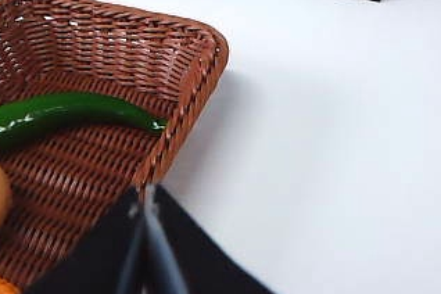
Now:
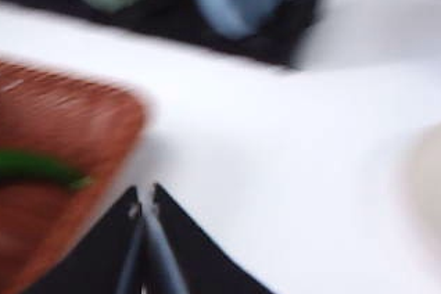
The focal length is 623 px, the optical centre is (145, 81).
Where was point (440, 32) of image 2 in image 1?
out of view
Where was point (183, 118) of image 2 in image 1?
[259, 53]
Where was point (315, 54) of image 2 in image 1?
out of view
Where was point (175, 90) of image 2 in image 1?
[247, 24]
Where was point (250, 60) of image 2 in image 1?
out of view
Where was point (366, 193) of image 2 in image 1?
out of view
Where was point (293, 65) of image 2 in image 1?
out of view
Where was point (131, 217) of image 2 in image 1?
on the gripper
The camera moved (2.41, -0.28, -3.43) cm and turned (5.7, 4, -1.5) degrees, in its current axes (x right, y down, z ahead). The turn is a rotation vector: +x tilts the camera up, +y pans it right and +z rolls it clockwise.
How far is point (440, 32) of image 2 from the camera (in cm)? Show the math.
In image 1: out of view, so can't triangulate
Depth by eye ≈ 68.4 cm
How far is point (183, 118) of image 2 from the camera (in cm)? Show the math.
In image 1: (259, 53)
Lens distortion: small
Corrected for the turn = (259, 53) rotated by (-5.7, -4, 1.5) degrees = (214, 117)
Parallax in x = 214 - 183 = 31 px
Pixels from centre = 214 - 145 = 69 px
Depth = (focal length * move right - pixels from centre * move ahead) / parallax = (623 * 2.41 - 69 * (-3.43)) / 31 = (1501.43 - (-236.67)) / 31 = 1738.1 / 31 = 56.1 cm
